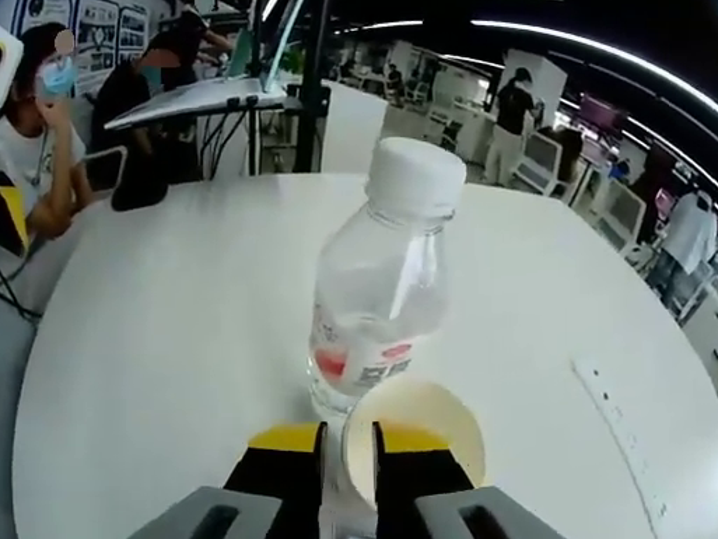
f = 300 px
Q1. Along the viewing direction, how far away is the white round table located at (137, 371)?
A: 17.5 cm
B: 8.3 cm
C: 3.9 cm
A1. A

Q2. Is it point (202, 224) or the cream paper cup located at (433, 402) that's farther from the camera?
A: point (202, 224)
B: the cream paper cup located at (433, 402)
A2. A

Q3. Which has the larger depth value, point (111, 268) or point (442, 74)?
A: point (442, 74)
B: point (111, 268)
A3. A

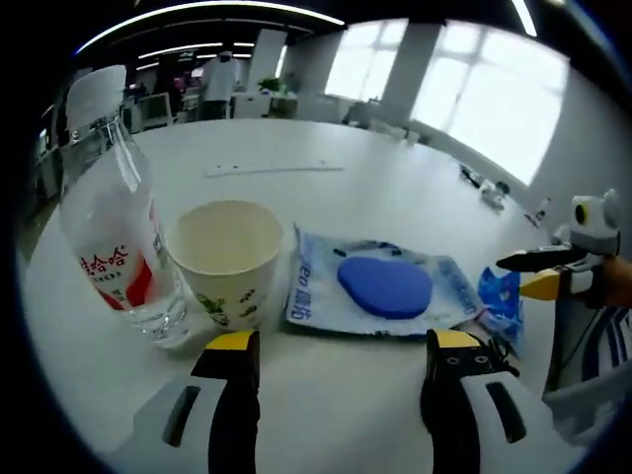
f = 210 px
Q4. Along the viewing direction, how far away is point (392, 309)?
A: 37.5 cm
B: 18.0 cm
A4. B

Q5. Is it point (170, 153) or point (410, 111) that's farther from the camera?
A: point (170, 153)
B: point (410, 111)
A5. B

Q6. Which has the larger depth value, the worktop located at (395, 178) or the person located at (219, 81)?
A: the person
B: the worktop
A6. A

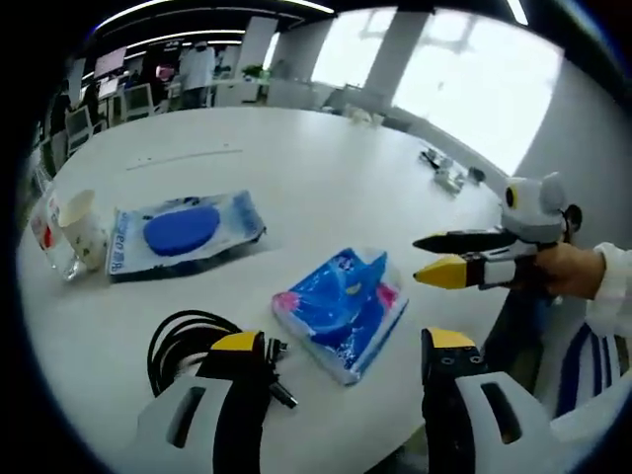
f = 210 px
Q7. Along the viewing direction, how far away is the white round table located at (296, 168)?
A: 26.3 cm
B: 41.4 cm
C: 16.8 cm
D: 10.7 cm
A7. B

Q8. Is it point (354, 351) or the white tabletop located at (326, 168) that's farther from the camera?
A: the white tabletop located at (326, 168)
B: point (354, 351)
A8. A

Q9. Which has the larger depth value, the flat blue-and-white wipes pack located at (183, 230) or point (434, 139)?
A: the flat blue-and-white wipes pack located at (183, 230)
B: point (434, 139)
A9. B

